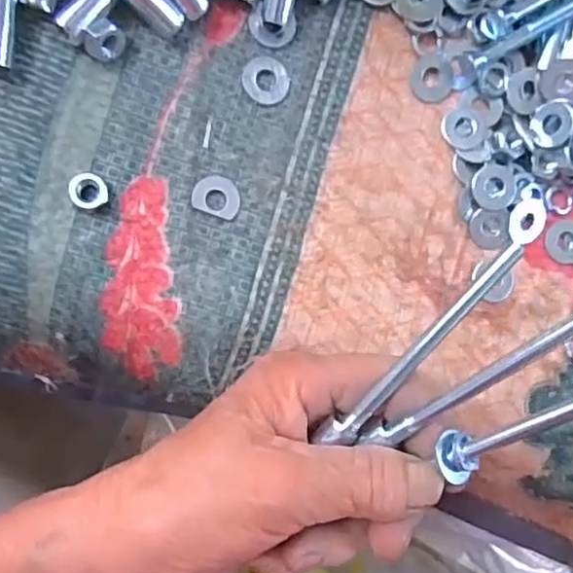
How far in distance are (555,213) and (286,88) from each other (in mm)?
127

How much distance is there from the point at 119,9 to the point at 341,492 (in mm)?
189

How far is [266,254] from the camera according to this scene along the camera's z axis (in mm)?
256

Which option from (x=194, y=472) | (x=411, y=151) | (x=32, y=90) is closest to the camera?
(x=194, y=472)

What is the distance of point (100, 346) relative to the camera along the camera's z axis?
10.17 inches

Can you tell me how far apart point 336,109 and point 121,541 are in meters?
0.178

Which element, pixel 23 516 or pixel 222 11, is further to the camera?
pixel 222 11

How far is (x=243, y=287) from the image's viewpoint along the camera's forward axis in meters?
0.253

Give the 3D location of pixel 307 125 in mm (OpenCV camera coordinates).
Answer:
(9, -64, 262)

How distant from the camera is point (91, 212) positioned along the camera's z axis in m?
0.244

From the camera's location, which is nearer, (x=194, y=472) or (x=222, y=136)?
(x=194, y=472)

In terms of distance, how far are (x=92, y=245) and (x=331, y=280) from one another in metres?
0.092

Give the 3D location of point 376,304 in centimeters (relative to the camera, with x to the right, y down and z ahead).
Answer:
(3.6, 0.7, 26.0)

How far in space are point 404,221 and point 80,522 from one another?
0.166m

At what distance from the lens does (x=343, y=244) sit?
0.857ft

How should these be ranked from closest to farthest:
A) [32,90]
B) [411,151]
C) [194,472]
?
[194,472] < [32,90] < [411,151]

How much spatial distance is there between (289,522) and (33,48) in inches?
7.44

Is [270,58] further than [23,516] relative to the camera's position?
Yes

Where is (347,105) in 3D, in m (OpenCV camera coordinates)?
(0.025, -0.073, 0.266)

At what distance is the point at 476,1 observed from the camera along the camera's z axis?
0.873 ft

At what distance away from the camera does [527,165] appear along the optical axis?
0.274 meters

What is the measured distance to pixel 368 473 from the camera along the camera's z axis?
209mm

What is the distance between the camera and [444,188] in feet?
0.893
